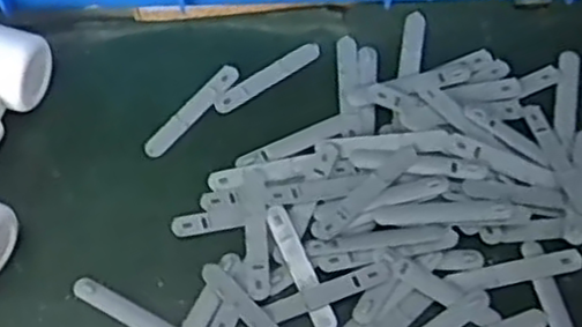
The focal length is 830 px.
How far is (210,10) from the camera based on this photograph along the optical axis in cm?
67.0

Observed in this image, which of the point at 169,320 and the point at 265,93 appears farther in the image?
the point at 265,93

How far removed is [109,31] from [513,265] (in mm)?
356

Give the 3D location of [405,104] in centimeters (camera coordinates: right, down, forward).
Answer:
(8.5, -4.4, 63.7)

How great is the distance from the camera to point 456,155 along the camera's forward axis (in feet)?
2.037

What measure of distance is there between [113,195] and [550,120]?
1.097 ft

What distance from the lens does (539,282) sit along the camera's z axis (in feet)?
1.934

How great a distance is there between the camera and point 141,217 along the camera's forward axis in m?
0.594

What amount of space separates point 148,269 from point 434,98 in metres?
0.247

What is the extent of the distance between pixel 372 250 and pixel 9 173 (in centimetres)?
27.6

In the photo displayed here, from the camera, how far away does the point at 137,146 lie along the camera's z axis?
2.052ft

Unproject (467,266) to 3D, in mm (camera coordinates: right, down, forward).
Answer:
(122, 72, 589)

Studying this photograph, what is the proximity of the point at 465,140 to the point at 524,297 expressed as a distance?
121 mm

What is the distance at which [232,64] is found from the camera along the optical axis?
0.660 meters

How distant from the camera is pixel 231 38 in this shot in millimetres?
667

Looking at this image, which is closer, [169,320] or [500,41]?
[169,320]

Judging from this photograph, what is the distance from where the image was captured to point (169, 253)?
0.584 meters

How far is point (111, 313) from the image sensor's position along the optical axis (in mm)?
561

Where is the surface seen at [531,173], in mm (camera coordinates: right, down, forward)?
(173, 8, 620)

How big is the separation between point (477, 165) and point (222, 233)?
0.191 metres
